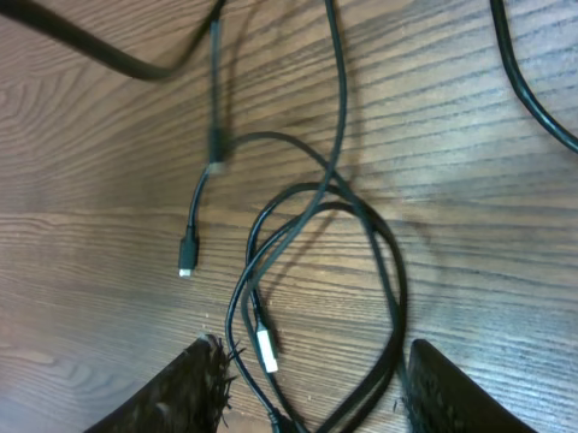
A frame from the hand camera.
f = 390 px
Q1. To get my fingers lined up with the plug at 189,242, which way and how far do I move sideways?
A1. Left: 97 mm

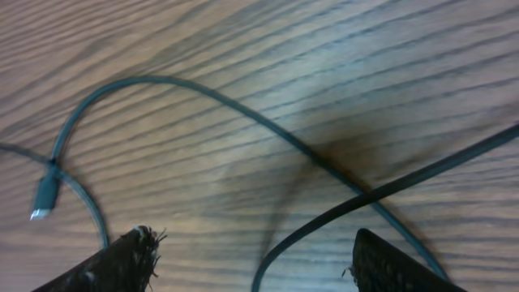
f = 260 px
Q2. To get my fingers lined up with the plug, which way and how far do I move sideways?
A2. Left: 152 mm

